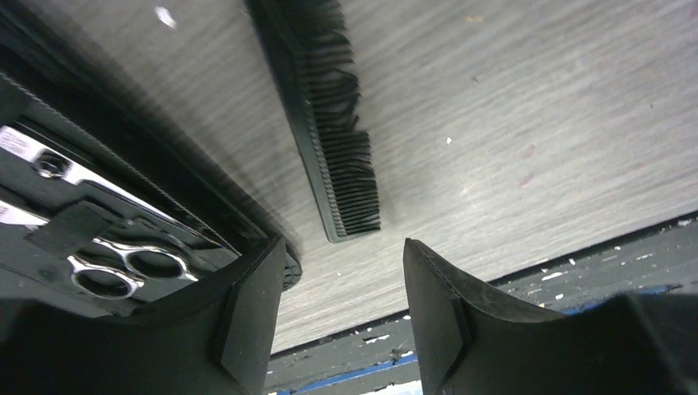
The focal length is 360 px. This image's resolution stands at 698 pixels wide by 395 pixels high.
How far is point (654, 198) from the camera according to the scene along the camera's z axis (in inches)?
6.40

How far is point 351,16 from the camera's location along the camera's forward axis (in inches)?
3.88

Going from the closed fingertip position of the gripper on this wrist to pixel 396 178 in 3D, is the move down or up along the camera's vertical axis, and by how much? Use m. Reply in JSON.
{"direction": "up", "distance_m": 0.026}

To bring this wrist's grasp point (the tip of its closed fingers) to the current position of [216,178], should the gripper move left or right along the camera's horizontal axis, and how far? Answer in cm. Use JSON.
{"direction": "left", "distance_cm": 4.7}

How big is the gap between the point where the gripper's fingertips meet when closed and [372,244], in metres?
0.028

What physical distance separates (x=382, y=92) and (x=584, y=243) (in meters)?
0.144

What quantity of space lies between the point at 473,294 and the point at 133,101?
11.4 cm

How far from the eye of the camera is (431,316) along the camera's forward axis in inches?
3.80

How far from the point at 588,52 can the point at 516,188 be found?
0.191 feet

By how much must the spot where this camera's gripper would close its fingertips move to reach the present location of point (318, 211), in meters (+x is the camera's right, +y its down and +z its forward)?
(-0.010, -0.012, 0.004)

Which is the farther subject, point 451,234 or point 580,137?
point 451,234

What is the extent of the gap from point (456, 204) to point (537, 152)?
38mm

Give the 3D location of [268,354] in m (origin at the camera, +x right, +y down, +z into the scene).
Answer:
(-0.027, 0.052, 0.119)

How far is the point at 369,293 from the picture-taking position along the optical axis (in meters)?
0.205

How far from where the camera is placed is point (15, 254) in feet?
0.480

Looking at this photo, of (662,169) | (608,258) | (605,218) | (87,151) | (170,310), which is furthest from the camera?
(608,258)

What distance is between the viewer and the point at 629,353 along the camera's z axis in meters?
0.034

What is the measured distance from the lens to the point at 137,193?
0.125m

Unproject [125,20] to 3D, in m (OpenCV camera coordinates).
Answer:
(-0.061, -0.048, 0.095)

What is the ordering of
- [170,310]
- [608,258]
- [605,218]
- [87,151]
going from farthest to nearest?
1. [608,258]
2. [605,218]
3. [87,151]
4. [170,310]

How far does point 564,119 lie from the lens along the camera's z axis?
128 millimetres

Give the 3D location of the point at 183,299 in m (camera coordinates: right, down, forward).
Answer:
(-0.037, 0.023, 0.080)

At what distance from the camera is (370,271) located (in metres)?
0.189

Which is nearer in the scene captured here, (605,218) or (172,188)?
(172,188)

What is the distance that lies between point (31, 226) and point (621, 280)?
0.977 feet

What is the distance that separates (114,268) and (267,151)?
0.301ft

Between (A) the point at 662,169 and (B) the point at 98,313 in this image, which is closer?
(A) the point at 662,169
